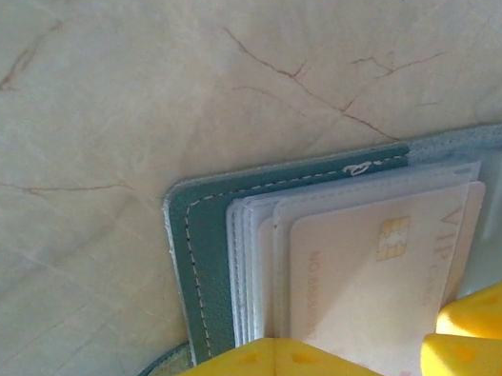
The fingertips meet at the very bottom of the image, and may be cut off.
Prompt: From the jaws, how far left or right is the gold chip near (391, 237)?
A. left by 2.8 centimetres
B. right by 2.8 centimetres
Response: B

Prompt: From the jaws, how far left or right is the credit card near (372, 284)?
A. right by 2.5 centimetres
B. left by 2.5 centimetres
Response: A

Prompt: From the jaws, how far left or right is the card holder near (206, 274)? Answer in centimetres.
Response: left by 1.5 centimetres

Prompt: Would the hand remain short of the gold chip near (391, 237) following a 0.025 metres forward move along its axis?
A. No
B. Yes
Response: A

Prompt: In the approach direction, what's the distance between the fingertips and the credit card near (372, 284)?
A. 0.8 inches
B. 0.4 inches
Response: B

